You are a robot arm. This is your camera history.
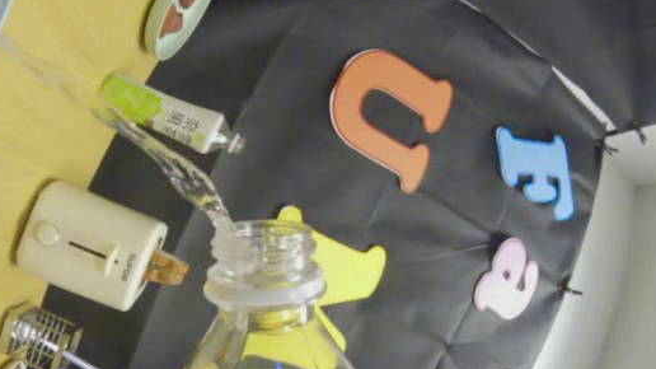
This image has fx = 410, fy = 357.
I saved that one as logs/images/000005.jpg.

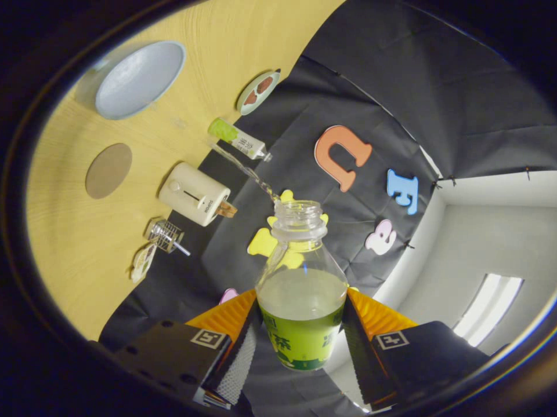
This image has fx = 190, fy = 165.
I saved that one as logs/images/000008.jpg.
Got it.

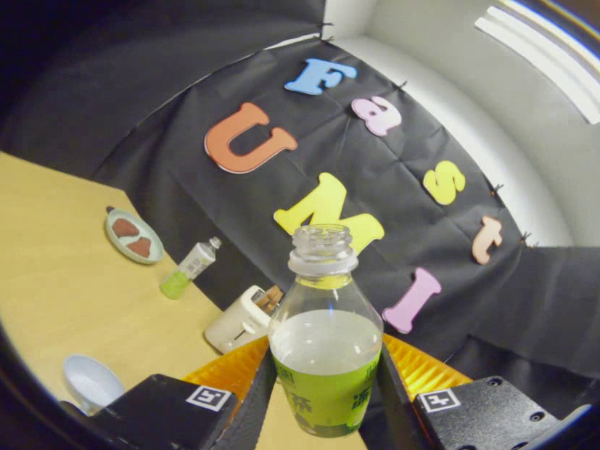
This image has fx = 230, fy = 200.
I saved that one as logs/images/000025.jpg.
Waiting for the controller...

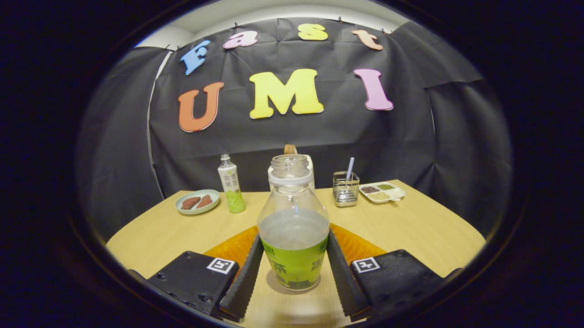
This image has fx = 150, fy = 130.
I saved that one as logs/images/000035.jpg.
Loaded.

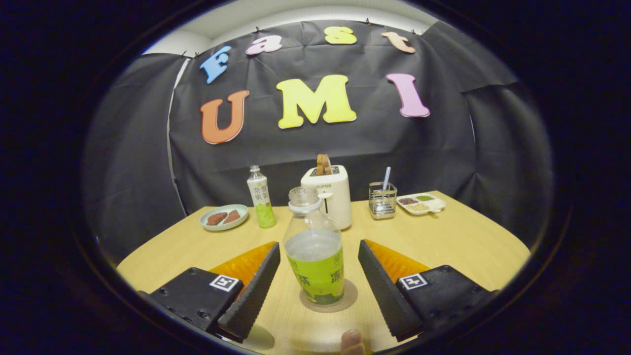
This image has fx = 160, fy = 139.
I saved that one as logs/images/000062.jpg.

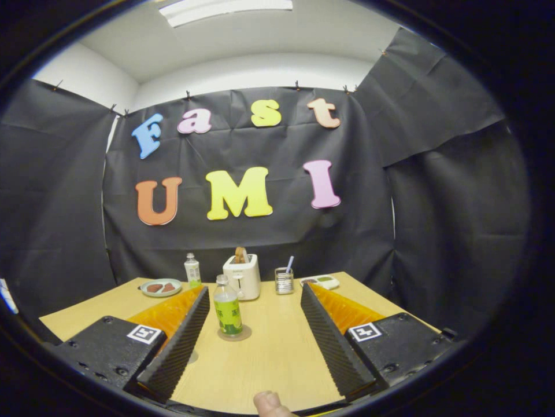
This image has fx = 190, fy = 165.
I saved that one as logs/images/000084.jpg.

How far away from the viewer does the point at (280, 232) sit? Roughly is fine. 0.94 meters
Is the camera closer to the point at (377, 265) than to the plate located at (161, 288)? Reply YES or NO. NO
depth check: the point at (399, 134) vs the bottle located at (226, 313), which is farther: The point at (399, 134)
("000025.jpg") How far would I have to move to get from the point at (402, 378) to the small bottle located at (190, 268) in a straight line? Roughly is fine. 0.55 meters
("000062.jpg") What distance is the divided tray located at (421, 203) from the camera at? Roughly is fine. 0.46 meters
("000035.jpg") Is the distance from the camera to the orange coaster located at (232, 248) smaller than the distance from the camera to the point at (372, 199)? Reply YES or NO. YES
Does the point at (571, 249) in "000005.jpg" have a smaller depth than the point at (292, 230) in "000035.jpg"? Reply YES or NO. NO
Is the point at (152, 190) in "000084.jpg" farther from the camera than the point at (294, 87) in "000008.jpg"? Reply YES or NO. YES
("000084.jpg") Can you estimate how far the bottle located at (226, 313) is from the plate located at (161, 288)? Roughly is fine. 0.50 meters
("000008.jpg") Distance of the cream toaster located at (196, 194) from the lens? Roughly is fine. 0.44 meters
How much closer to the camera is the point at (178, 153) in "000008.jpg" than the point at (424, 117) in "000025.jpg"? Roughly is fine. 0.50 meters
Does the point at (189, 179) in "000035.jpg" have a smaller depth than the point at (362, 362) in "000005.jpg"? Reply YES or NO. YES
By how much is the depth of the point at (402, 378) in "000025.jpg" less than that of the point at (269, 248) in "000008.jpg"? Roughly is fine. 0.76 meters
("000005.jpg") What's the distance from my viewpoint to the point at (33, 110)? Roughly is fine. 0.38 meters
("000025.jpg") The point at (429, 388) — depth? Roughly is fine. 0.06 meters
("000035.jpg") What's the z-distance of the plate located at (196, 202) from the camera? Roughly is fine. 0.49 meters
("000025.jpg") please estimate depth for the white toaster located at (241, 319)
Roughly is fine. 0.47 meters
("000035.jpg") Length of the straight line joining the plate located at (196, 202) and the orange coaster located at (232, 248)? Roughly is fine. 0.55 meters
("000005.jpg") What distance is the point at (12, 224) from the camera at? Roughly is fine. 0.41 meters
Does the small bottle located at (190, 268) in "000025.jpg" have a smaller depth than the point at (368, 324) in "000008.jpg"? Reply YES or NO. NO
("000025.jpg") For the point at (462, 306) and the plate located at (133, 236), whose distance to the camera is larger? The point at (462, 306)
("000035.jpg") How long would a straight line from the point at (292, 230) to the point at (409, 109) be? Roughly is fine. 0.90 meters
